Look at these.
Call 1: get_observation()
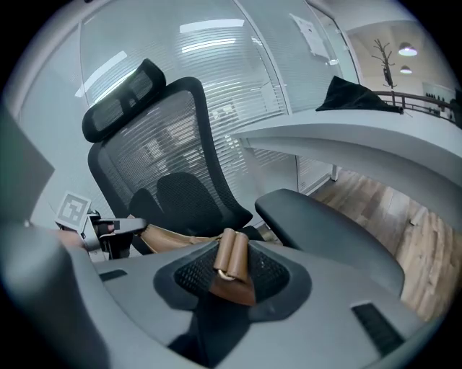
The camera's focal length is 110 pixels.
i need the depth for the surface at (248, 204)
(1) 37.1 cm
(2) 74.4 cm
(2)
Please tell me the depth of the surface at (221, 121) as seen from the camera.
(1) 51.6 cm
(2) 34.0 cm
(1)
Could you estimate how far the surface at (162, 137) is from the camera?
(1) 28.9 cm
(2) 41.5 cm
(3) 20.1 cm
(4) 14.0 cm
(1)
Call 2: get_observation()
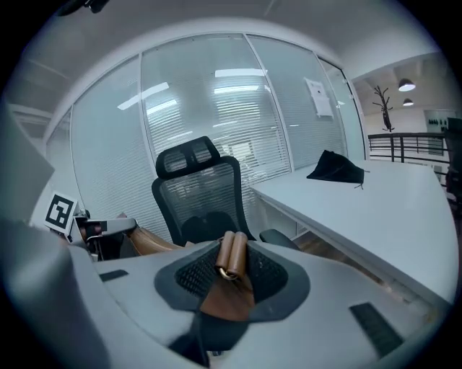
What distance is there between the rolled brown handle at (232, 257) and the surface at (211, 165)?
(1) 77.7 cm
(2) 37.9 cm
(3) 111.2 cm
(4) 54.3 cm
(4)
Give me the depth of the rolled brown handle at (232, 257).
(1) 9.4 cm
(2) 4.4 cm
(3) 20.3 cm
(1)
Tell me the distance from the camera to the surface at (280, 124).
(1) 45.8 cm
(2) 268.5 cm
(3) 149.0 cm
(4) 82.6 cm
(4)
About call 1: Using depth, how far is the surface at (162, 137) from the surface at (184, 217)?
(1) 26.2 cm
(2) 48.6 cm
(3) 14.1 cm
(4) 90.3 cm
(1)
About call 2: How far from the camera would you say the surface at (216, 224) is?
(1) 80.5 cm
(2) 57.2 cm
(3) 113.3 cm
(2)
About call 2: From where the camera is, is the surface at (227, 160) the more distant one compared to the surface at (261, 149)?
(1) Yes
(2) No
(2)
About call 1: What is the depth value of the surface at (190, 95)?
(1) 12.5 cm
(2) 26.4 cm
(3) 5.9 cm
(2)
